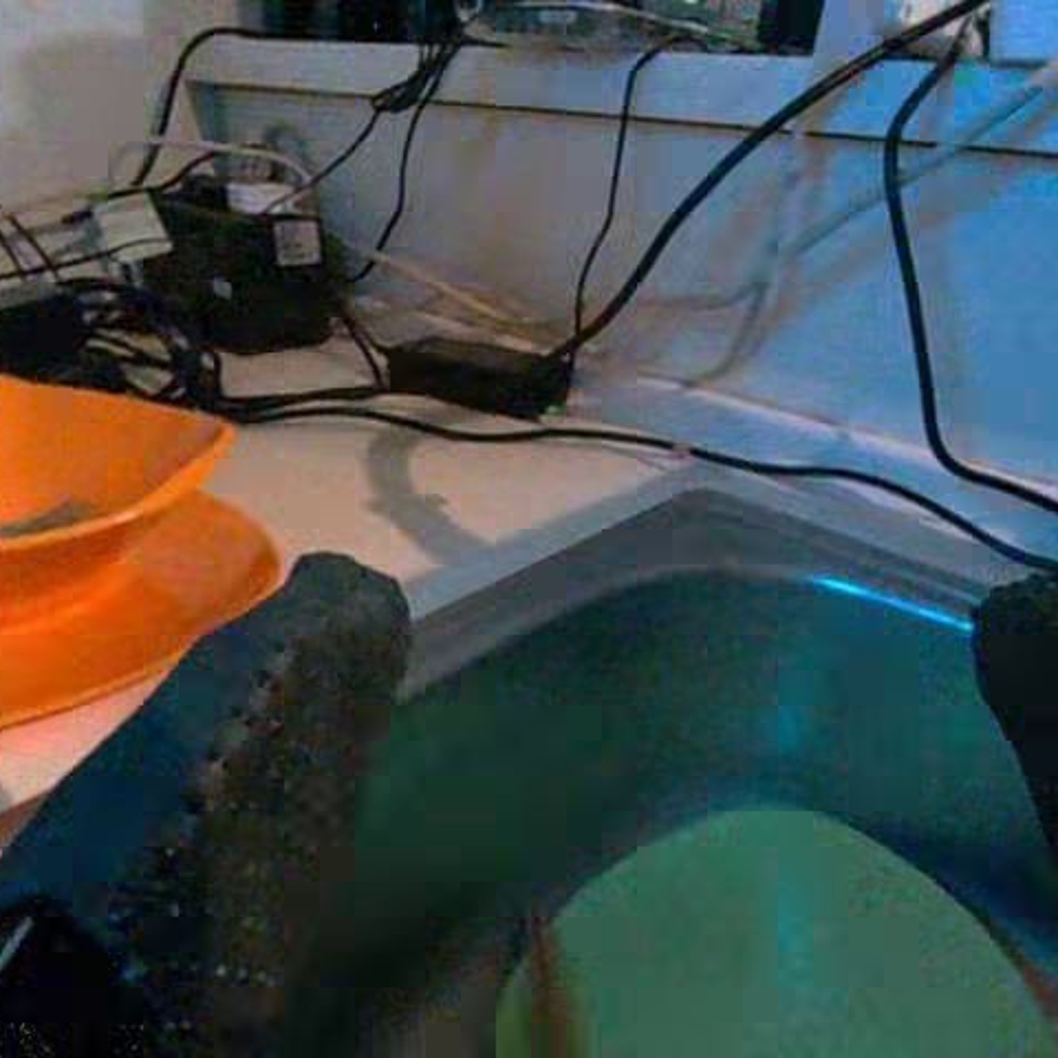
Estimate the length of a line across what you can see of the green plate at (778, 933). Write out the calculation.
Actual size: about 19.7 cm
Opposite edges: (556, 933), (986, 933)
Size in pixels = 986 - 556 = 430 px
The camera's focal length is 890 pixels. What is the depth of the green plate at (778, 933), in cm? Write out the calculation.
Distance = focal length * actual size / size in pixels = 890 * 19.7 / 430 = 40.8 cm
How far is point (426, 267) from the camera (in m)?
0.680
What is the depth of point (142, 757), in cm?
6.3
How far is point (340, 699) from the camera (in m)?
0.082
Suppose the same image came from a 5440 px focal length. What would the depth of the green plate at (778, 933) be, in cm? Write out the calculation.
Distance = focal length * actual size / size in pixels = 5440 * 19.7 / 430 = 249.2 cm
